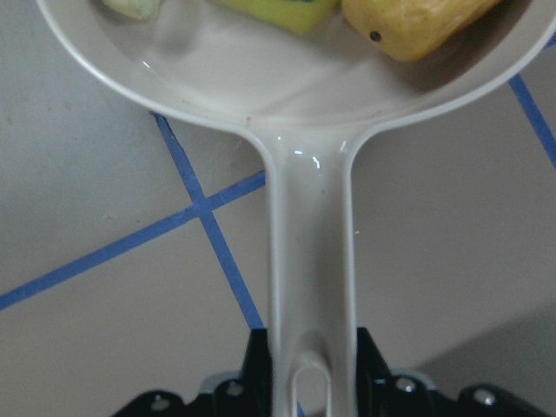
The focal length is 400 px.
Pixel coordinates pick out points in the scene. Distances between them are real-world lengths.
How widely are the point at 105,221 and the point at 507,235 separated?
30.5 cm

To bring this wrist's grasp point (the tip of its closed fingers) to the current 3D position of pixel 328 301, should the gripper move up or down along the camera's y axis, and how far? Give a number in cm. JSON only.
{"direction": "up", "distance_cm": 2.6}

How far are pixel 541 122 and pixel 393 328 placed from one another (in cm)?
19.5

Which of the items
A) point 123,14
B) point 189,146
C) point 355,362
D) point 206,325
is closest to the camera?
point 355,362

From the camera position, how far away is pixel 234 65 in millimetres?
213

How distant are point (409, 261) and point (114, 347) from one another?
225 millimetres

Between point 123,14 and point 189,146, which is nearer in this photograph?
point 123,14

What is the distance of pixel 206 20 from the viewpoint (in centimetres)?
21.4

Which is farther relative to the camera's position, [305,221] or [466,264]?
[466,264]

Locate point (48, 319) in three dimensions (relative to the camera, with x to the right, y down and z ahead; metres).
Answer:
(-0.171, 0.081, 0.299)

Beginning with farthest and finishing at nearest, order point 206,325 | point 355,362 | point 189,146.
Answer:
point 189,146 > point 206,325 > point 355,362

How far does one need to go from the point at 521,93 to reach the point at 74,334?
38.6cm

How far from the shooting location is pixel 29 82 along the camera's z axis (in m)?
0.328

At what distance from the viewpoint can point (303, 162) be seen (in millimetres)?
149

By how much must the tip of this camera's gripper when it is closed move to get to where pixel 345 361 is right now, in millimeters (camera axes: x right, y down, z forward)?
(10, -7, -27)

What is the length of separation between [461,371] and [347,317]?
0.194 meters

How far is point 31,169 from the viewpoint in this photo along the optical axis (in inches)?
12.62

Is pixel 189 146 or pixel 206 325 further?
pixel 189 146

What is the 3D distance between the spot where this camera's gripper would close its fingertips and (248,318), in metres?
0.138

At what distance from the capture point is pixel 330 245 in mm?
142

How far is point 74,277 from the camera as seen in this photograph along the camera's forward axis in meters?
0.304

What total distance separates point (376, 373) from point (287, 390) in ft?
0.101

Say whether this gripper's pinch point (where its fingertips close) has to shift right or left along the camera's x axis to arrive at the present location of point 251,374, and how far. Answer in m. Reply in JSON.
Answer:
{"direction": "left", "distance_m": 0.021}

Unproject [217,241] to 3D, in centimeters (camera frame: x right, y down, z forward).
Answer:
(-4.6, 2.4, 30.5)

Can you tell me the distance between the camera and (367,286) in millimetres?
296

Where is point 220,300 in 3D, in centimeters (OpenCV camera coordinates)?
(-4.3, 6.7, 29.7)

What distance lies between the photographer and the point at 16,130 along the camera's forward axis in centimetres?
32.6
